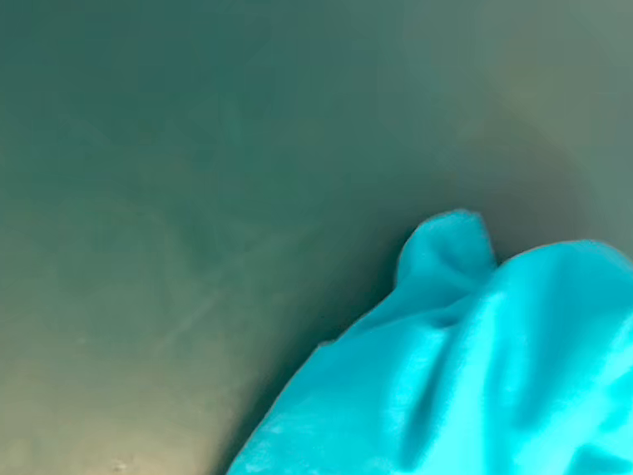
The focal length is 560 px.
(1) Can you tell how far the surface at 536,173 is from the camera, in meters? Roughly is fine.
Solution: 0.27 m
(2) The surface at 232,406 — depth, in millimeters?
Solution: 246 mm
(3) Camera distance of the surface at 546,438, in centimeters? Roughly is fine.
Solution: 18 cm
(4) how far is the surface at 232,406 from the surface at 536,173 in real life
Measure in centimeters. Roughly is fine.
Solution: 17 cm
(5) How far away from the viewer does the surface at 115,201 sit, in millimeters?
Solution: 236 mm
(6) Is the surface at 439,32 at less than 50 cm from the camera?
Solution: yes
